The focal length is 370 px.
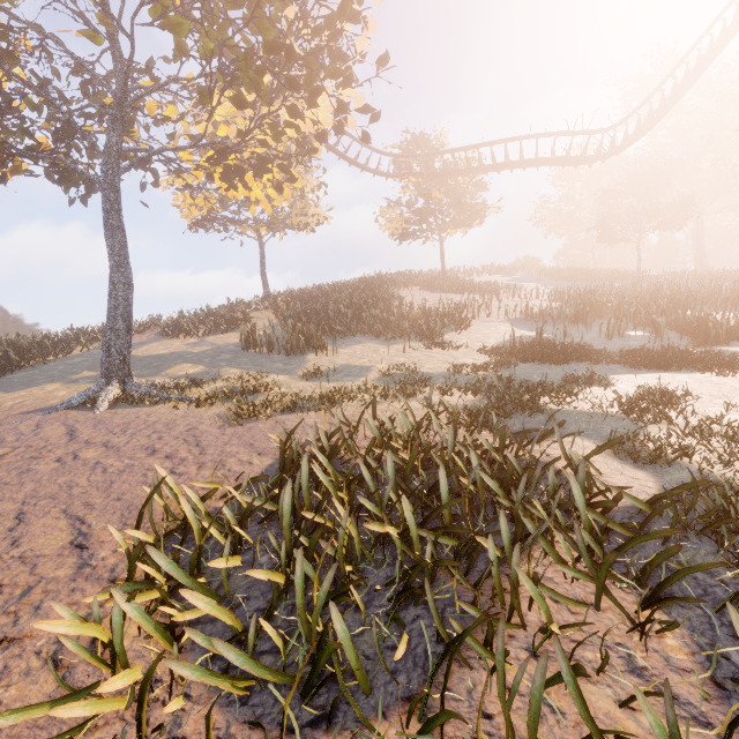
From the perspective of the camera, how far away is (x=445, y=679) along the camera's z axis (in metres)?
2.35

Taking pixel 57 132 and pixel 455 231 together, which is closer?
pixel 57 132

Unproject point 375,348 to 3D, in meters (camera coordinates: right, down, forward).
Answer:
(0.28, -0.93, 16.06)

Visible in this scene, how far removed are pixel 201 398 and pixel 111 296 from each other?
4623 millimetres

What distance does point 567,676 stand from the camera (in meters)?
2.16

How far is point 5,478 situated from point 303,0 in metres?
13.8

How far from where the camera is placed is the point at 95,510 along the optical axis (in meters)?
4.98

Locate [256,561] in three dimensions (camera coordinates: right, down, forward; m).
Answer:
(-1.19, 2.02, 3.89)

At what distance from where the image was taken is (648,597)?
316cm

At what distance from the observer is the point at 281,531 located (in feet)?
14.4

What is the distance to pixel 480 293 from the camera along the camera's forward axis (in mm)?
28625

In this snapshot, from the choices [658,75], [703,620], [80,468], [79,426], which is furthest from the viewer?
[658,75]

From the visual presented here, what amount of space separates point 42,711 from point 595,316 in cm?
2085

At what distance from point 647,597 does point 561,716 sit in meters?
1.44

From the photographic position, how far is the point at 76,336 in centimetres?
1978

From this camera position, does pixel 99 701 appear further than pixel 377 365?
No

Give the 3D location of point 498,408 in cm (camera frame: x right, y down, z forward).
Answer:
(293, 88, 842)

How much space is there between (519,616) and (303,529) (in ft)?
6.50

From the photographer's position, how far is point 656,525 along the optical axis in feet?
14.0

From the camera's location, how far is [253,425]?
812cm

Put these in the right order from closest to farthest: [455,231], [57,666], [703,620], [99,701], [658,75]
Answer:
1. [99,701]
2. [57,666]
3. [703,620]
4. [455,231]
5. [658,75]

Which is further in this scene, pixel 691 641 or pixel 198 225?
pixel 198 225

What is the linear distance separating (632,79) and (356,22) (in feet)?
175
